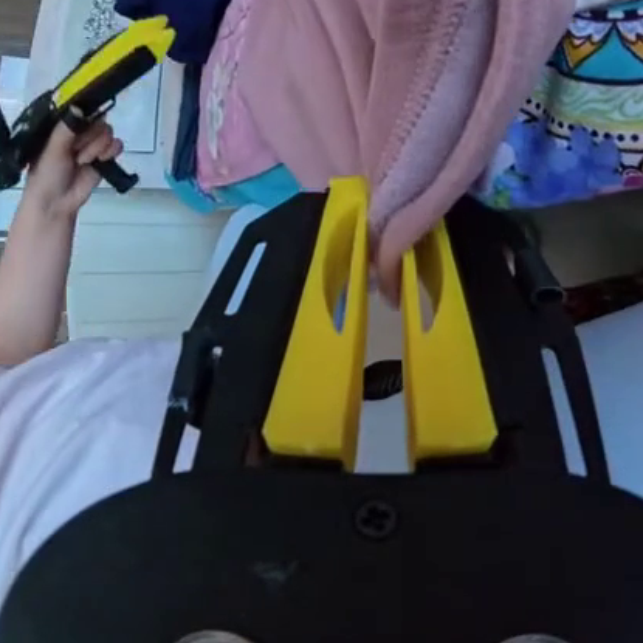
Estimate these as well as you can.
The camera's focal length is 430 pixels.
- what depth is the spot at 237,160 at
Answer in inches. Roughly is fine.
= 24
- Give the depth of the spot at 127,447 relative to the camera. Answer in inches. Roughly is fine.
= 10
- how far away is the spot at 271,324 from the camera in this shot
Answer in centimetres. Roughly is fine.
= 8
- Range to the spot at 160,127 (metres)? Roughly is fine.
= 1.21
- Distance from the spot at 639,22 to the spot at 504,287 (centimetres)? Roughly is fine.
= 15
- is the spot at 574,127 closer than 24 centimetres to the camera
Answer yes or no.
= yes
